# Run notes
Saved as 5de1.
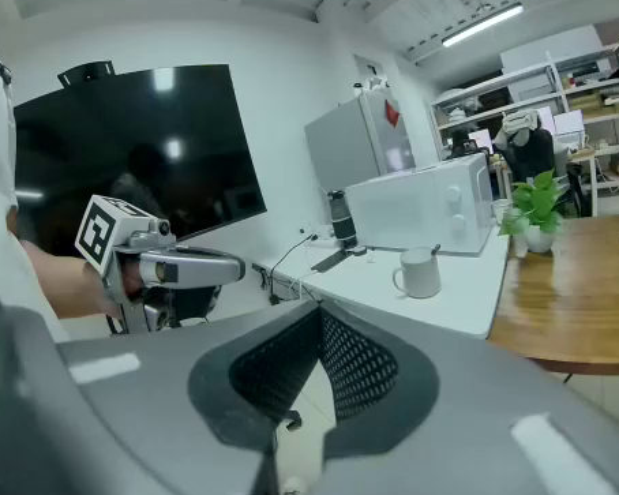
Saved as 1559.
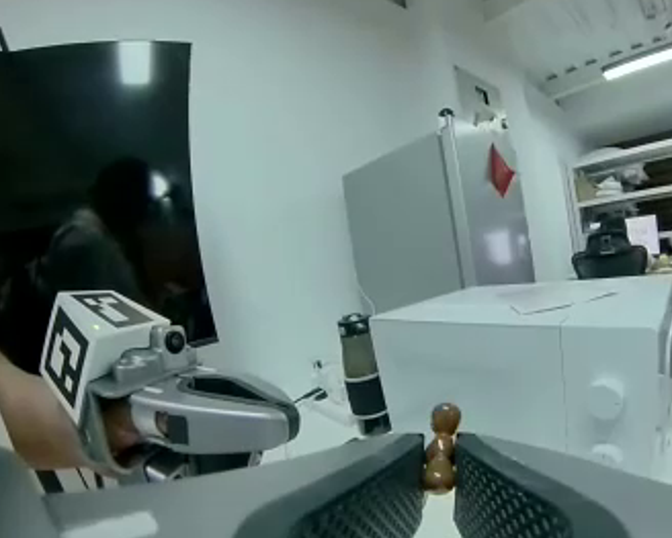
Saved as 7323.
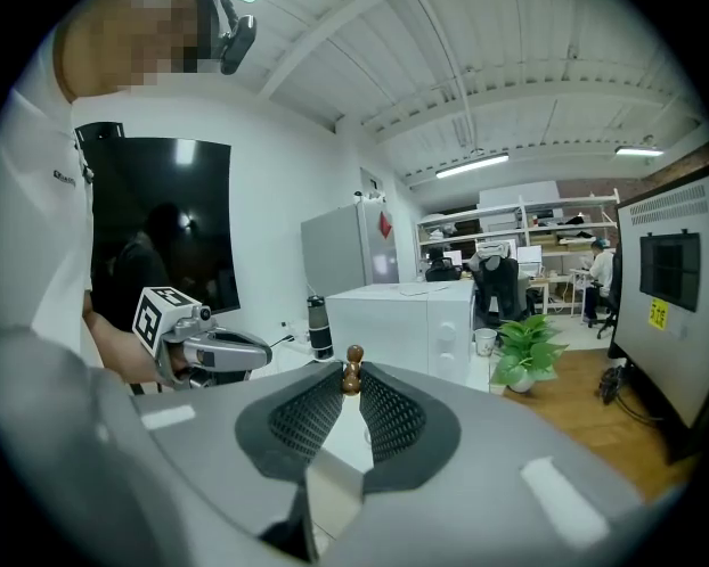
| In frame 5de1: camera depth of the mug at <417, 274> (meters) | 0.420 |
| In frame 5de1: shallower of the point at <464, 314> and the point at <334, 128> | point at <464, 314> |
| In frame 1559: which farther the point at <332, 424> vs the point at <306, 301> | point at <306, 301> |
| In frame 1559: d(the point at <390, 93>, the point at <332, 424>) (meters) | 1.547 |
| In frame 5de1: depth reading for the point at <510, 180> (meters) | 1.475 |
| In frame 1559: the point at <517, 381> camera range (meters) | 0.299 |
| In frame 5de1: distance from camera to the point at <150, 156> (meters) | 0.605 |
